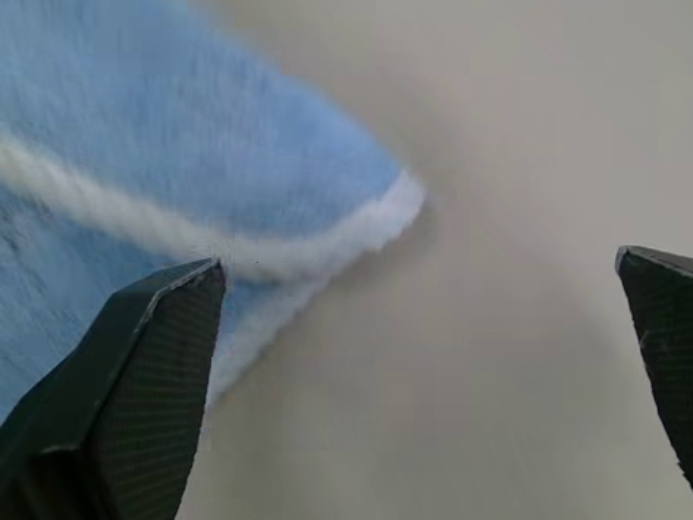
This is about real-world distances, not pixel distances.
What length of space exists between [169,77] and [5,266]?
53mm

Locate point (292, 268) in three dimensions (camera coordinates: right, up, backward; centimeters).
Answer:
(-1.2, -0.2, -13.2)

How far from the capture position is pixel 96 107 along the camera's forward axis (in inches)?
4.86

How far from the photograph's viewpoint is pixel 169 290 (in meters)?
0.078

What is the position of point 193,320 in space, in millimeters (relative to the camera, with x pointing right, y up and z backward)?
(-23, -9, -87)

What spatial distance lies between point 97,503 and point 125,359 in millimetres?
15

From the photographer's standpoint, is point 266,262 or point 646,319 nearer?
point 646,319

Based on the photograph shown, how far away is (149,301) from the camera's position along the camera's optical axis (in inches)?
2.94

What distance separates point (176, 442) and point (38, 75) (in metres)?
0.087

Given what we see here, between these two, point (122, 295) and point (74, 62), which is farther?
point (74, 62)

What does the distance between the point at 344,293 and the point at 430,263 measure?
0.024 m

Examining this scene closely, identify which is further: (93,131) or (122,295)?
(93,131)

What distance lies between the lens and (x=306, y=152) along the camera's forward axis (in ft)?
0.447

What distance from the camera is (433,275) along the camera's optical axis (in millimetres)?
145

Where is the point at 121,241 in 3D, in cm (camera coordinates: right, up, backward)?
(-4.6, 0.4, -11.9)

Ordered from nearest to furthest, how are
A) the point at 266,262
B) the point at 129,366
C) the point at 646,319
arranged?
the point at 129,366 → the point at 646,319 → the point at 266,262

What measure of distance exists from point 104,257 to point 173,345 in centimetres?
4.7

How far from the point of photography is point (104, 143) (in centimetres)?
12.2

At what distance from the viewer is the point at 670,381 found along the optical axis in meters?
0.086

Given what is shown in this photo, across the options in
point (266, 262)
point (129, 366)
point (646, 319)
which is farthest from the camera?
point (266, 262)

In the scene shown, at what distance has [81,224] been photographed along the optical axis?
0.118m

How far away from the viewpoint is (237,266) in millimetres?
126

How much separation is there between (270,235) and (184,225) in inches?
0.74
